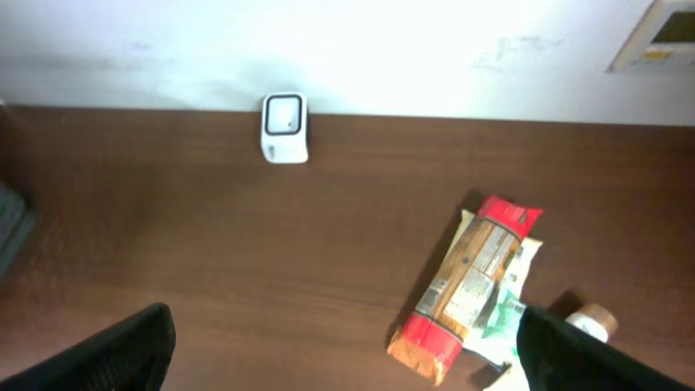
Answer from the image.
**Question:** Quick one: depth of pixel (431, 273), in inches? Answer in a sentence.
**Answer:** The z-distance from the camera to pixel (431, 273) is 23.3 inches.

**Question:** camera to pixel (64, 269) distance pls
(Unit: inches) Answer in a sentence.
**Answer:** Judging by eye, pixel (64, 269) is 25.9 inches from the camera.

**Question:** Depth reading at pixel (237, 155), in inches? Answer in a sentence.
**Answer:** Pixel (237, 155) has a depth from the camera of 29.9 inches.

